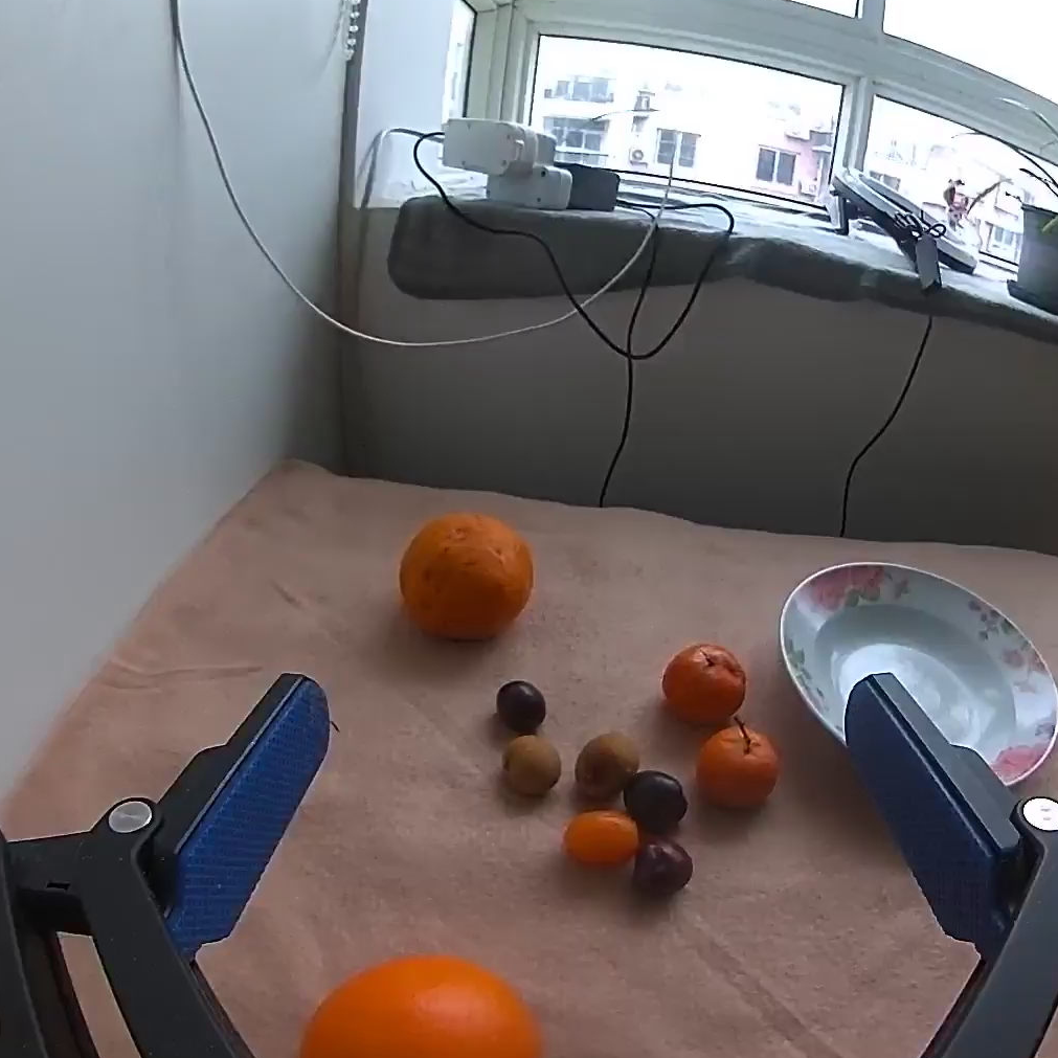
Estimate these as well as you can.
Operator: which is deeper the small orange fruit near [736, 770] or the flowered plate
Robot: the flowered plate
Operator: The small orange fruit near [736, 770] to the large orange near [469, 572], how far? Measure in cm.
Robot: 16.1 cm
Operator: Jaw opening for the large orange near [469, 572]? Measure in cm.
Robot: 7.1 cm
